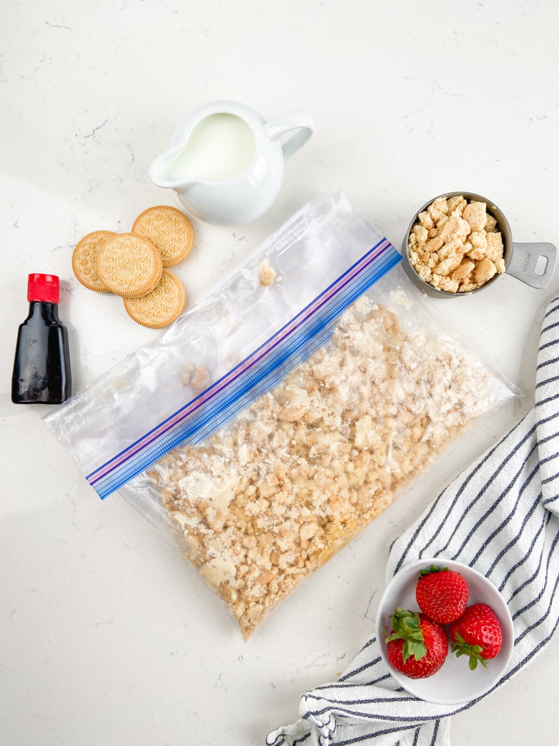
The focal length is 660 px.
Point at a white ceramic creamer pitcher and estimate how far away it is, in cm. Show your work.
Position in the image: (229, 160)
Edges: (159, 186), (314, 125)
Apparent span = √((314 - 159)² + (186 - 125)²) = 167 px
Physical span ≈ 10.8 cm
Distance from the camera = focal length × physical span / apparent span = 660 × 10.8 / 167 = 42.7 cm
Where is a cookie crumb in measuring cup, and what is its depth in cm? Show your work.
Position in the image: (456, 245)
Edges: (426, 210), (487, 281)
Apparent span = √((487 - 426)² + (281 - 210)²) = 94 px
Physical span ≈ 6.6 cm
Distance from the camera = focal length × physical span / apparent span = 660 × 6.6 / 94 = 46.3 cm
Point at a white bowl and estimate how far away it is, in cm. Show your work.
Position in the image: (453, 666)
Edges: (412, 563), (476, 696)
Apparent span = √((476 - 412)² + (696 - 563)²) = 148 px
Physical span ≈ 10.1 cm
Distance from the camera = focal length × physical span / apparent span = 660 × 10.1 / 148 = 45.0 cm
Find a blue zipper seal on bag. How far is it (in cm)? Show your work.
Position in the image: (249, 373)
Edges: (100, 494), (397, 254)
Apparent span = √((397 - 100)² + (494 - 254)²) = 382 px
Physical span ≈ 27.1 cm
Distance from the camera = focal length × physical span / apparent span = 660 × 27.1 / 382 = 46.8 cm
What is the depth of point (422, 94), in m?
0.509
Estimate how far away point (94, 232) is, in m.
0.493
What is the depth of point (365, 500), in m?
0.468
